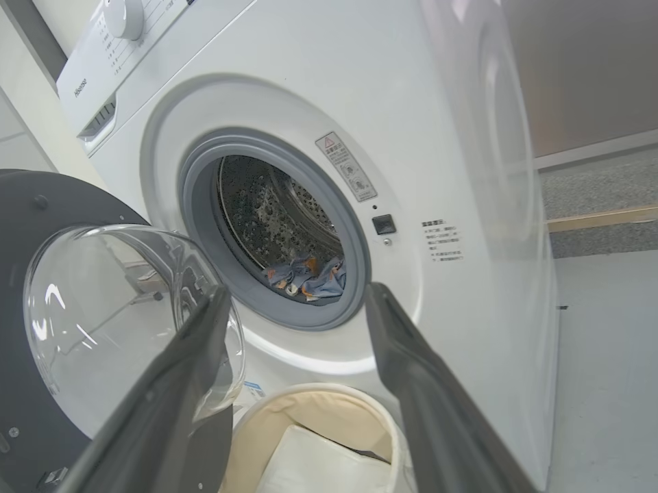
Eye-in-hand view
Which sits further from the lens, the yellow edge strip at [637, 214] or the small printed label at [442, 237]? The more distant is the yellow edge strip.
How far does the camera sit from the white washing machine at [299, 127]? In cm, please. Somewhere near 36.7 cm.
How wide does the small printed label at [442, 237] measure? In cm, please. 3.2 cm, roughly.
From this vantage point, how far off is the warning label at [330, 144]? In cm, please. Its depth is about 35.9 cm.
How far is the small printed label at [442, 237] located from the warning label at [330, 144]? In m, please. Around 0.149 m.
